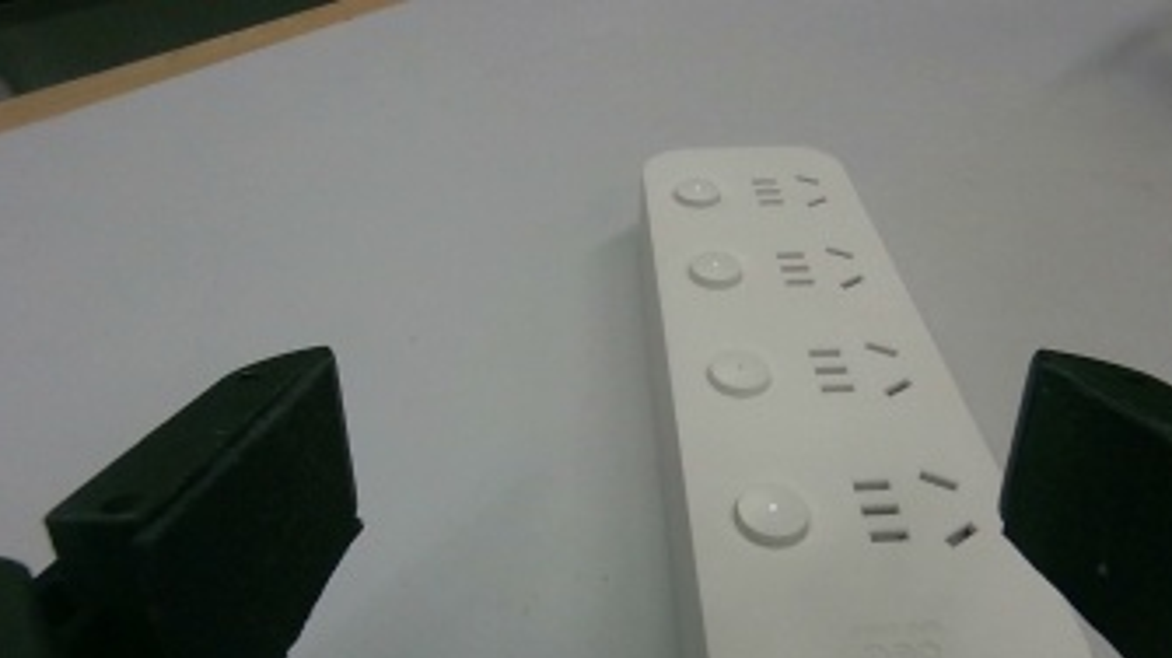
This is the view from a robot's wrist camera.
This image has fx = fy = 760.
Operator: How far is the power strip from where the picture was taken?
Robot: 5.1 inches
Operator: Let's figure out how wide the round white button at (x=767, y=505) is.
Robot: 0.6 inches
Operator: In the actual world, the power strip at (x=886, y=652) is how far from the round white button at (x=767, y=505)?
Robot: 1.4 inches
